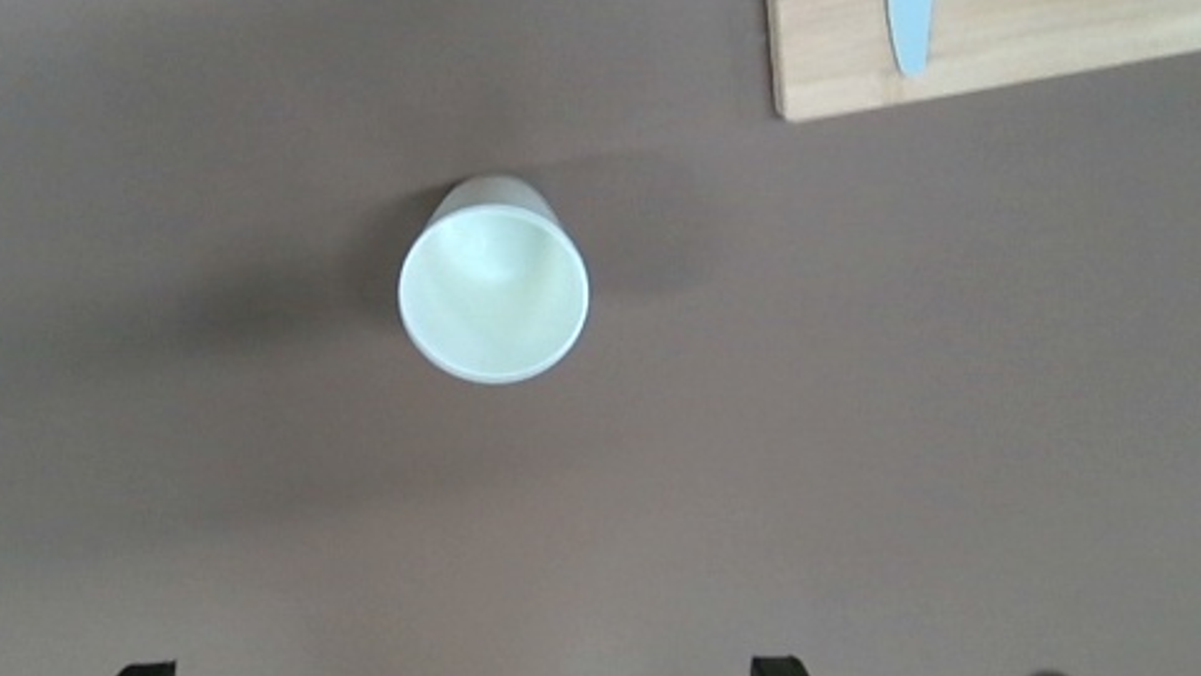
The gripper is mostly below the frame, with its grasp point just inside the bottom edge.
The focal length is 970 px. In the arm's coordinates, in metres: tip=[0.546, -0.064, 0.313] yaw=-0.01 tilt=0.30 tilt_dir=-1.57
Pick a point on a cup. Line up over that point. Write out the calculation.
Cup: pixel (491, 274)
Going straight down, the gripper lands at: (492, 195)
Gap right in the image: about -0.003 m
Gap up in the image: about -0.045 m
Image right, in the arm's axes = (cos(yaw), sin(yaw)) = (cos(-0.01), sin(-0.01)) = (1.000, -0.010)
Image up, in the arm's axes = (-sin(yaw), cos(yaw)) = (0.010, 1.000)
Move = gap right * image right + gap up * image up = -0.003 * (1.000, -0.010) + (-0.045) * (0.010, 1.000) = (-0.003, -0.045) m
Target = tip + move = (0.546, -0.064) + (-0.003, -0.045) = (0.543, -0.109) m
Distance to move = sqrt((-0.003)^2 + (-0.045)^2) = 0.045 m
Already lined up (within 0.02 m)? 0.045 >= 0.02, so no
